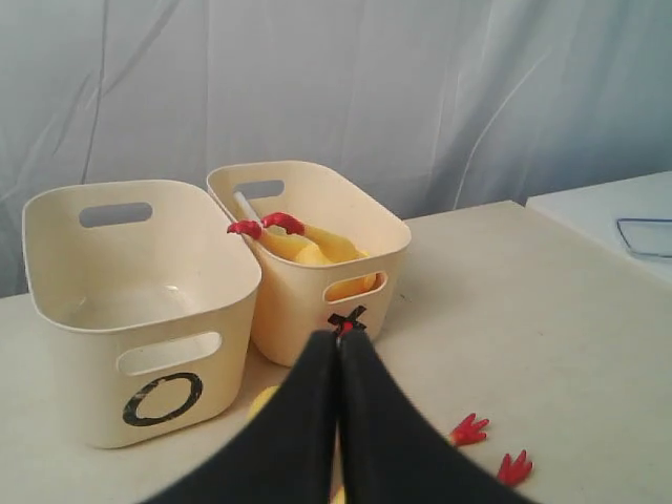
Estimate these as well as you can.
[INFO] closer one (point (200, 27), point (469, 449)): point (469, 449)
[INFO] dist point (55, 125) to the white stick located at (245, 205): 26.5 centimeters
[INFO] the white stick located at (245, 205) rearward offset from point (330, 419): 58.1 centimeters
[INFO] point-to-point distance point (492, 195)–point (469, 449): 76.2 centimeters
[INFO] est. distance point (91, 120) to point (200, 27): 18.8 centimeters
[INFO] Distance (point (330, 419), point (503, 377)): 56.4 centimeters
